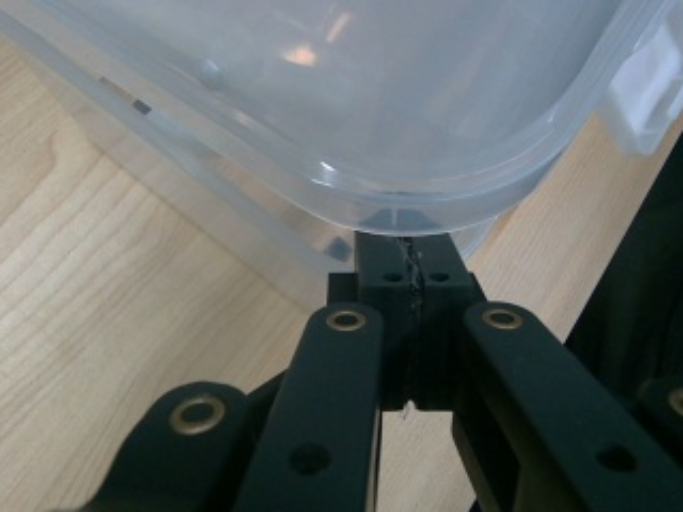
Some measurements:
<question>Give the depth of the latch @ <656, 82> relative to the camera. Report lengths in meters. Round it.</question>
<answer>0.19 m.</answer>
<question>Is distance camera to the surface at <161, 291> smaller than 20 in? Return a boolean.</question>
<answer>True</answer>
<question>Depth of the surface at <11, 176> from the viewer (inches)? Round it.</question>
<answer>9 in.</answer>
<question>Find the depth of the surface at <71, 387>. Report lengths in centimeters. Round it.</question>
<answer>20 cm.</answer>
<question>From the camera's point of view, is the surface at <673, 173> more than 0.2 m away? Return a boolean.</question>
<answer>True</answer>
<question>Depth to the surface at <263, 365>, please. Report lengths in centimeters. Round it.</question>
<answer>21 cm.</answer>
